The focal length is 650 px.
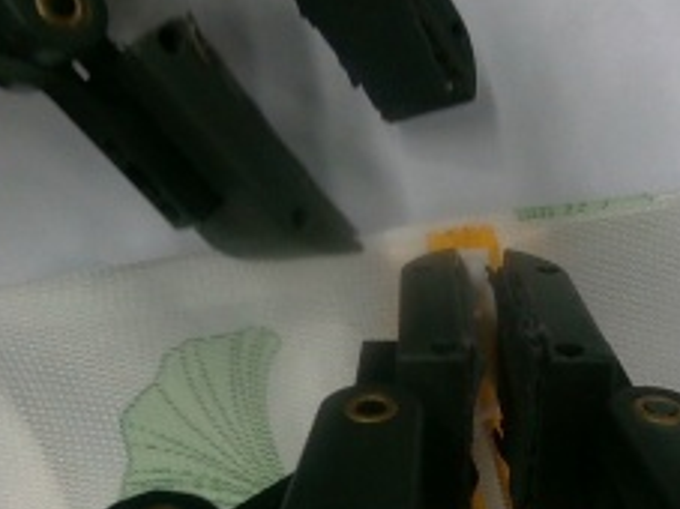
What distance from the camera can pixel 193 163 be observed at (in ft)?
0.32

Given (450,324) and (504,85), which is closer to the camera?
(450,324)

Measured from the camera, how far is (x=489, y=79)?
5.97 inches

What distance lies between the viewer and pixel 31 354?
13.3 centimetres

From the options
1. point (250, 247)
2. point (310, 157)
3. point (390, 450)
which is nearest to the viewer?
point (390, 450)

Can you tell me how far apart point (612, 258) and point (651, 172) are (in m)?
0.03

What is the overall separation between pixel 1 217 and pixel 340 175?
0.07 m

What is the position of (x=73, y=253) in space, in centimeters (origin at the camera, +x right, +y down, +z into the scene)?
(-5.5, 0.0, 14.3)

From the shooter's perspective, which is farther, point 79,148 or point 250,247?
point 79,148

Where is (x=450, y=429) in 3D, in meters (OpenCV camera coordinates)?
(0.013, 0.020, 0.074)

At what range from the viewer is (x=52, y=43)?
0.277 ft

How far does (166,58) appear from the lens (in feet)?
0.30

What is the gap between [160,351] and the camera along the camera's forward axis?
12.4 centimetres

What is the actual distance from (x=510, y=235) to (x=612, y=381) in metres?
0.06

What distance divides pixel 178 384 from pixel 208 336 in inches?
0.42

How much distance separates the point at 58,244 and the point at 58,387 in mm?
34

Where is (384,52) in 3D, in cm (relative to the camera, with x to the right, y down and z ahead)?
(0.8, -3.6, 11.7)

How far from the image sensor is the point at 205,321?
128mm

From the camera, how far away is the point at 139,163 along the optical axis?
0.313ft

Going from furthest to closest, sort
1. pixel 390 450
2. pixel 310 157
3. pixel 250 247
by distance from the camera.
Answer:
pixel 310 157, pixel 250 247, pixel 390 450

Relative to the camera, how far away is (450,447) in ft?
0.24

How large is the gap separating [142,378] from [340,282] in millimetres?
40

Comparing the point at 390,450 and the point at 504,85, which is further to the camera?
the point at 504,85
